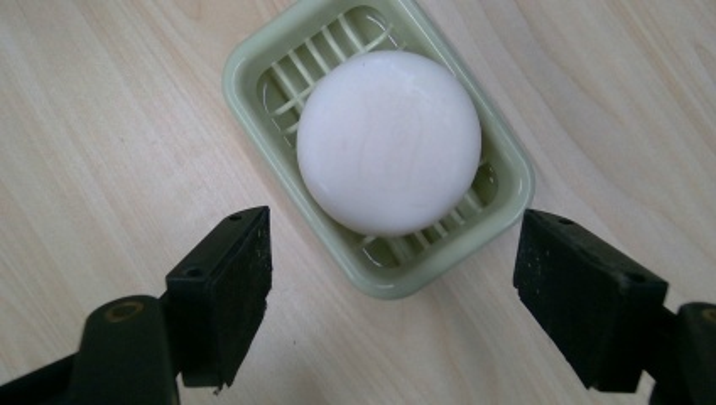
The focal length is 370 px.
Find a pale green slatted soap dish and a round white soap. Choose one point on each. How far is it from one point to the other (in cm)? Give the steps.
Pale green slatted soap dish: at (497, 161), depth ~ 14.9 cm
Round white soap: at (389, 139), depth ~ 12.3 cm
Offset across the image ~ 4.6 cm
Depth offset = 14.9 - 12.3 = 2.6 cm
Straight-line distance = sqrt(offset across the image**2 + depth offset**2) = sqrt(4.6**2 + 2.6**2) = 5.3 cm
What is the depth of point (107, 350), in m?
0.054
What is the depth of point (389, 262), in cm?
16.5
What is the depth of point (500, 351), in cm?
17.6
